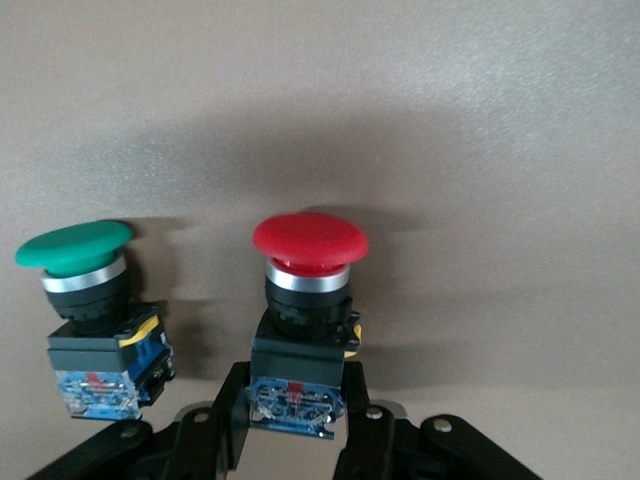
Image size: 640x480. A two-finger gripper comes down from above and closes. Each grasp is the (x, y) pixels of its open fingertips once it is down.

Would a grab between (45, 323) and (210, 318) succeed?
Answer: Yes

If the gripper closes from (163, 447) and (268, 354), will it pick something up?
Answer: No

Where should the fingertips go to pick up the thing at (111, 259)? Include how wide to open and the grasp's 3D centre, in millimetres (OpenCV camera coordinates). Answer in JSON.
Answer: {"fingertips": [[44, 313], [204, 303]], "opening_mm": 82, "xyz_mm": [-89, 30, 169]}

